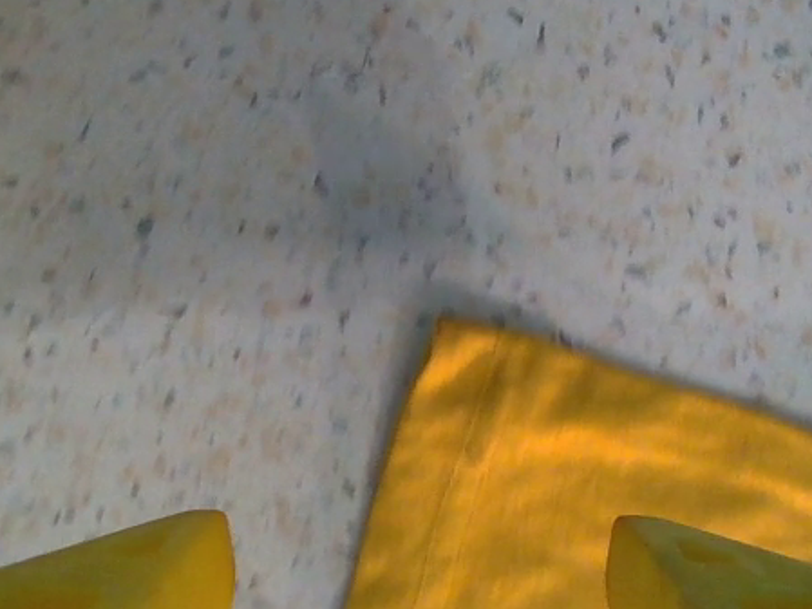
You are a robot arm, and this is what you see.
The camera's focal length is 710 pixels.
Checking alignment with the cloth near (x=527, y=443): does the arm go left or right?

right

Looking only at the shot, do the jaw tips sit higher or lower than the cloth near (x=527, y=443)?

lower

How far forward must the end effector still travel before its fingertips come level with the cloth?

1.6 inches

